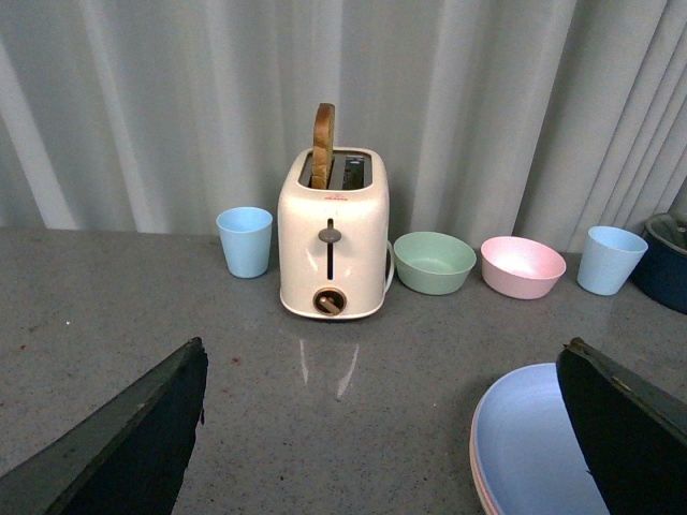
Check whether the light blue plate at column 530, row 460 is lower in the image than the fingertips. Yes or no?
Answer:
Yes
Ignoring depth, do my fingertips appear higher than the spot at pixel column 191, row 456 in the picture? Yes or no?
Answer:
Yes
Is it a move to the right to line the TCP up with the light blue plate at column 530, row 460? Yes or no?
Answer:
Yes
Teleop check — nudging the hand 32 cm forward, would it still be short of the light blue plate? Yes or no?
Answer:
No
